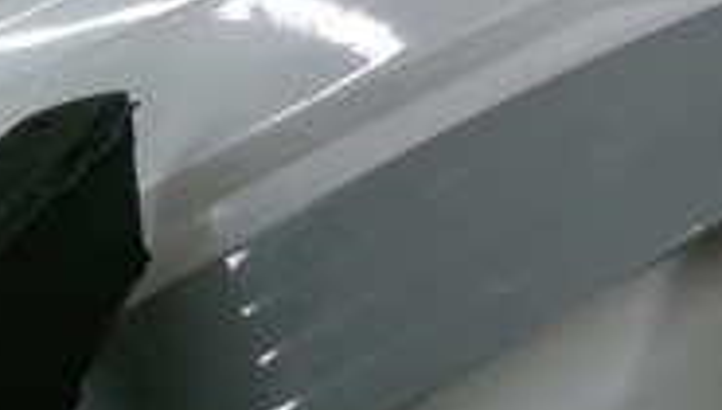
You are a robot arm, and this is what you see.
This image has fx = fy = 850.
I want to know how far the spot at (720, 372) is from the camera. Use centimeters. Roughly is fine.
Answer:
10 cm.
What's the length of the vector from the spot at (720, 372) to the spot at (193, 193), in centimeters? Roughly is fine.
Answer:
7 cm.
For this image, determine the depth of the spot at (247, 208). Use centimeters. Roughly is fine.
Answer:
12 cm.
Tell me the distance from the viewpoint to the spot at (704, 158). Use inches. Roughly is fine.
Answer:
4 in.
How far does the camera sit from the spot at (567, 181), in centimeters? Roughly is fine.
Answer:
11 cm.
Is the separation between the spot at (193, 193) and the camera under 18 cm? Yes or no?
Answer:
Yes.
